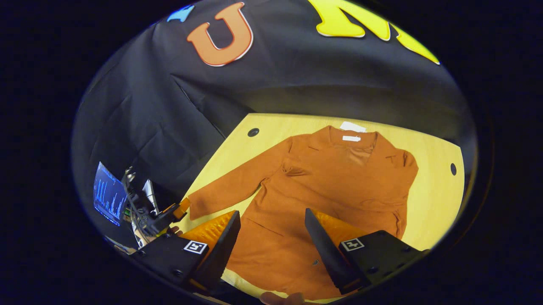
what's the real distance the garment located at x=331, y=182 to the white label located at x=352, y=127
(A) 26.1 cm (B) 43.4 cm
(A) 26.1 cm
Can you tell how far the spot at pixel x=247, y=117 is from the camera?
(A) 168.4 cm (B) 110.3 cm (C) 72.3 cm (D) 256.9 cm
(C) 72.3 cm
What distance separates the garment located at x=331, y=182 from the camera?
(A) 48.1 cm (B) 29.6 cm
(B) 29.6 cm
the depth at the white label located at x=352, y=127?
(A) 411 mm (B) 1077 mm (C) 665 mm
(A) 411 mm
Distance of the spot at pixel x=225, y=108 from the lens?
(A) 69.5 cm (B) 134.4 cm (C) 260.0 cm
(A) 69.5 cm
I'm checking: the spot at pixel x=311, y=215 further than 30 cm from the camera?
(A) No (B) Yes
(A) No
